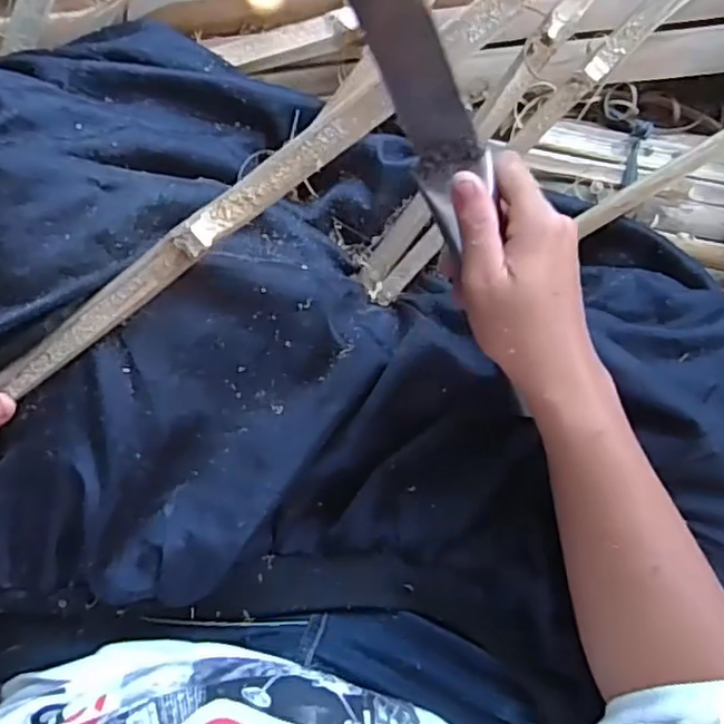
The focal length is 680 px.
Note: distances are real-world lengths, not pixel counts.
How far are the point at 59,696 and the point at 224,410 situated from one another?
192 millimetres

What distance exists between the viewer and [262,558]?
46.2 centimetres

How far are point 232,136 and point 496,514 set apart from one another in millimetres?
322

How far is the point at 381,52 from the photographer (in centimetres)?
31.0

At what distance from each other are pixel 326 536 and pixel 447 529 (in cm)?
8.7

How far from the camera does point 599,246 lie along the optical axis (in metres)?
0.509

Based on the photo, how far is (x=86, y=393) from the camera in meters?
0.396

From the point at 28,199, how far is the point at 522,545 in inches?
13.80

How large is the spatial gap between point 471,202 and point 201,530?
0.801ft

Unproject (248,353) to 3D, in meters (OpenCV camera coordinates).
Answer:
(-0.069, -0.006, 0.429)

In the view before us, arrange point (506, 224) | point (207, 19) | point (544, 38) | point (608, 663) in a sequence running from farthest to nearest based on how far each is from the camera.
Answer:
point (207, 19)
point (544, 38)
point (608, 663)
point (506, 224)

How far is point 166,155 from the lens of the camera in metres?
0.462

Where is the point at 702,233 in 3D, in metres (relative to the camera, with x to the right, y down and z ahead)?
(0.271, -0.103, 0.514)

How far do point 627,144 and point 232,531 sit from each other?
39.9cm

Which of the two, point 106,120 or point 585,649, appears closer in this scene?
point 585,649

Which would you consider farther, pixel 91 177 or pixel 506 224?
pixel 91 177

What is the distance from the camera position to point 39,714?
42.7cm

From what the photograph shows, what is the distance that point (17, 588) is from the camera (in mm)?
418

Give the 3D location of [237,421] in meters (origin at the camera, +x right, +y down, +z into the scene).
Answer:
(-0.076, 0.036, 0.433)

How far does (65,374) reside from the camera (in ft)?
1.320

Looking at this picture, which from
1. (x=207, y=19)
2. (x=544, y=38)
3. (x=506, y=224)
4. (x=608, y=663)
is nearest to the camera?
(x=506, y=224)

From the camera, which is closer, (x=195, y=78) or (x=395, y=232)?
(x=195, y=78)

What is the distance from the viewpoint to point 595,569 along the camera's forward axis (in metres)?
0.373
